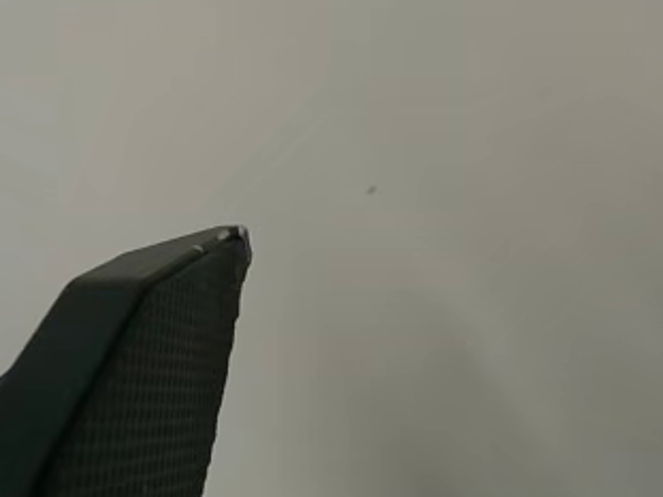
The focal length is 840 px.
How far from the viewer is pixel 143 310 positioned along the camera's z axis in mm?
76

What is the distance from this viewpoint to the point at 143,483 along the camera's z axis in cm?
7.6

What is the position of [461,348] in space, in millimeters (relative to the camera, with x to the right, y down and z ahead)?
(25, 19, 159)

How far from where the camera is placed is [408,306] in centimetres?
16.5

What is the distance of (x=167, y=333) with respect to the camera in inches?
3.20

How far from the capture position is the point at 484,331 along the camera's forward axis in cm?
16.0

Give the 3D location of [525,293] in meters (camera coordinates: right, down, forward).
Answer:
(0.038, 0.009, 0.162)

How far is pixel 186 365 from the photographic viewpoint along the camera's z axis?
0.282ft

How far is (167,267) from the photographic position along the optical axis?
3.31 inches

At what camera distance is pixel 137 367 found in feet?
0.245

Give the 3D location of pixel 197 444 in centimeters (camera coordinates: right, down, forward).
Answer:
(-1.3, 2.0, 9.0)

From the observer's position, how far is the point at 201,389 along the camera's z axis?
0.091 metres
